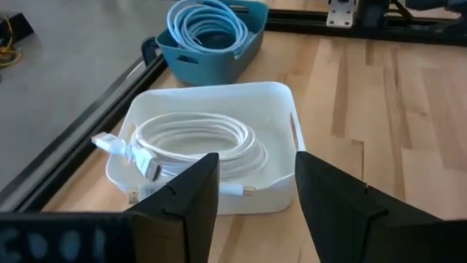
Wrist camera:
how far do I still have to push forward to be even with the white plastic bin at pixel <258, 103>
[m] 0.23
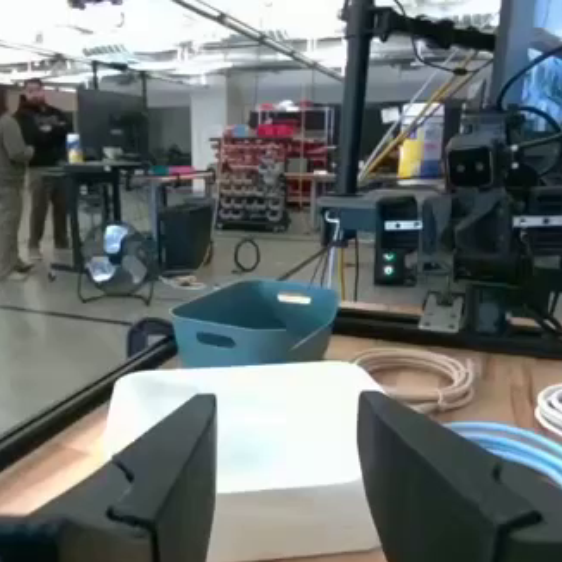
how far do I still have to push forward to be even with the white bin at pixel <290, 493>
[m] 0.18
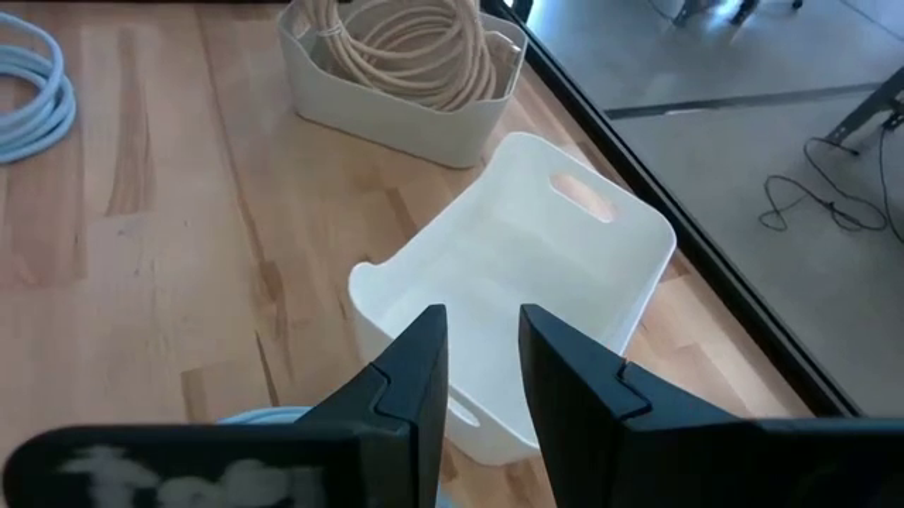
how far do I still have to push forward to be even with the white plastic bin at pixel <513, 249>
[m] 0.25
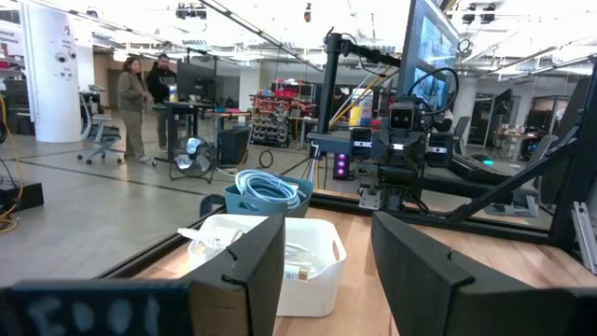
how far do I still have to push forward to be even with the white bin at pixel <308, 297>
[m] 0.20
